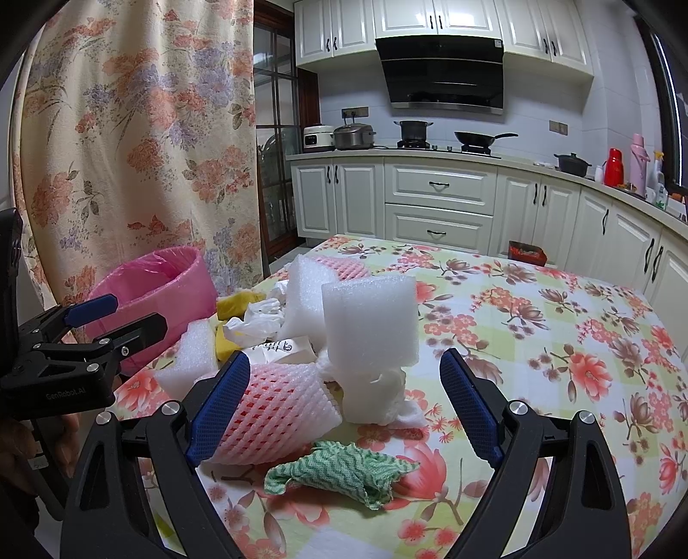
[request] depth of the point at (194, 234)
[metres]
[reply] 0.532 metres.
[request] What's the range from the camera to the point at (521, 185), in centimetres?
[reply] Close to 126.6 centimetres.
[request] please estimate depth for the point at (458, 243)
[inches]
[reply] 64.1 inches from the camera.
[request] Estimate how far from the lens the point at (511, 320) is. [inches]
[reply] It's about 12.3 inches away.
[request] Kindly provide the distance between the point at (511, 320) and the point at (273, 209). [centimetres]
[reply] Best guess: 210.5 centimetres.
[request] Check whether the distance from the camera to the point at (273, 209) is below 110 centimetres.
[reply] No.
